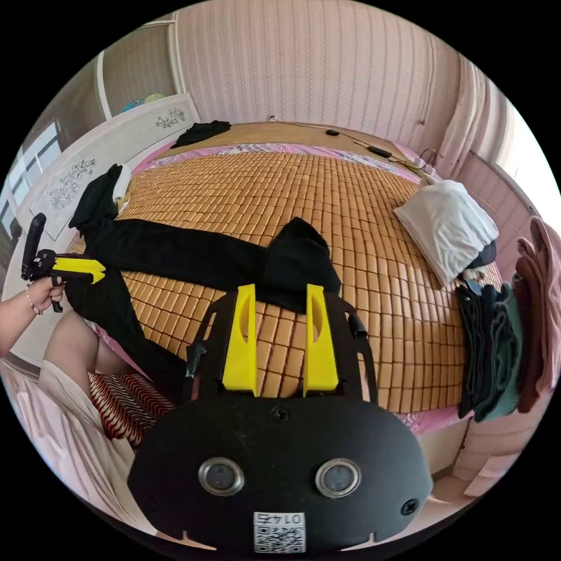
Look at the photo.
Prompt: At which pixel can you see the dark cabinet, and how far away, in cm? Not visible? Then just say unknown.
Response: unknown

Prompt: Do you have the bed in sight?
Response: yes

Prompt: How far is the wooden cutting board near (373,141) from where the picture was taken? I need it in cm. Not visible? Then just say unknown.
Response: unknown

